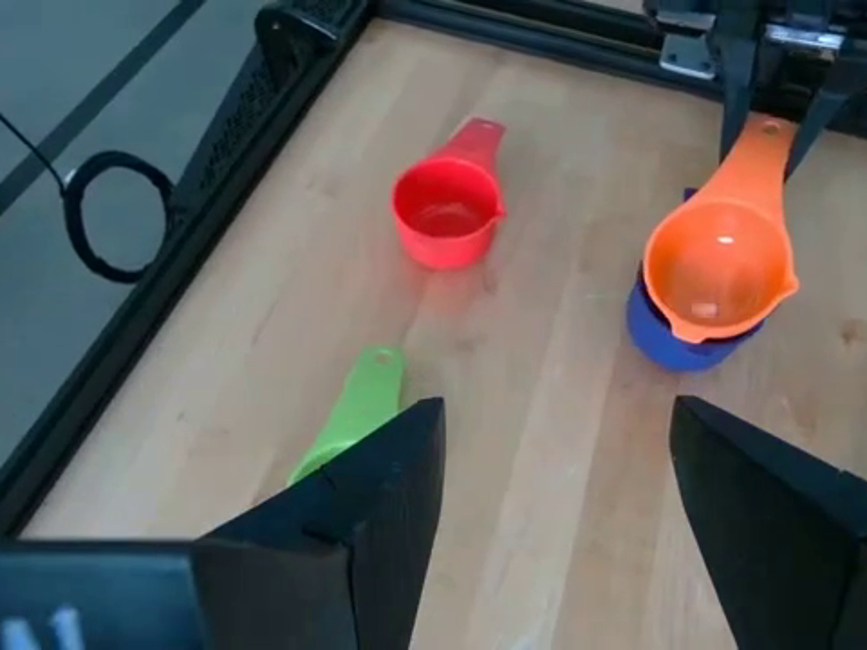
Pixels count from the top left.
Suppose a pointer is wrongly resting on the blue cup at x=678, y=354 instead of the red cup at x=445, y=195. To fix it, should it slide right or left in the picture?
left
If the robot shifts sideways to the camera's right, does it go away from or toward the blue cup at x=678, y=354?
toward
Which half of the photo should I crop off to keep the orange cup at x=717, y=251, right or left?
left
